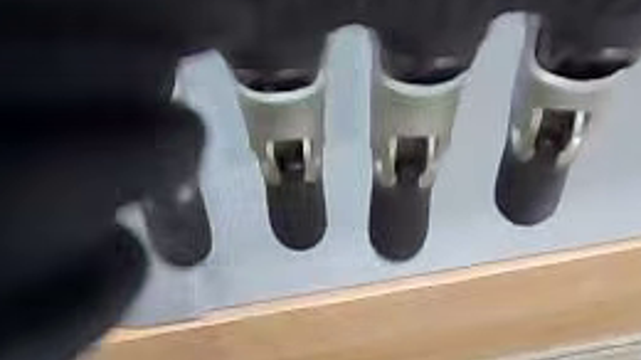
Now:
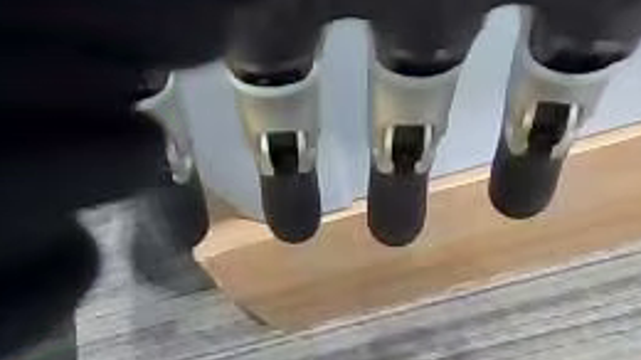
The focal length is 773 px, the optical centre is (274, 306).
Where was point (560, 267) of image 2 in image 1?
out of view
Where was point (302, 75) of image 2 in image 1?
on the gripper
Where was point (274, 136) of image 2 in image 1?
on the gripper
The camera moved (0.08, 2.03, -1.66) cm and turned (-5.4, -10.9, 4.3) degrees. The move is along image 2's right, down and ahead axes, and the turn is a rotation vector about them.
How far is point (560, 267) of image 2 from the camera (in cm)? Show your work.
Match in image 1: out of view, so can't triangulate
Depth ≈ 59.7 cm
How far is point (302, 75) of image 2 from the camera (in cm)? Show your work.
Match in image 1: it moves with the camera, so can't triangulate
Depth ≈ 13.2 cm
